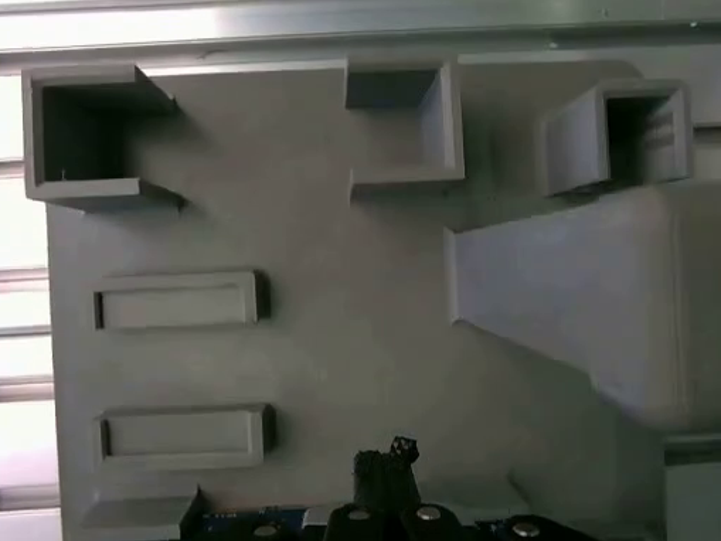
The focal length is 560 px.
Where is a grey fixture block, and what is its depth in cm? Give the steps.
Location: (625, 133)
Edges: (539, 141), (692, 125)
Apparent size = sqrt((692 - 539)^2 + (141 - 125)^2) = 154 px
Real size ≈ 4.8 cm
Distance = focal length * real size / apparent size = 560 * 4.8 / 154 = 17.5 cm
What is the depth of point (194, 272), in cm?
19.7
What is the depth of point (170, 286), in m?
0.186
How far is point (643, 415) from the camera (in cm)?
6.5
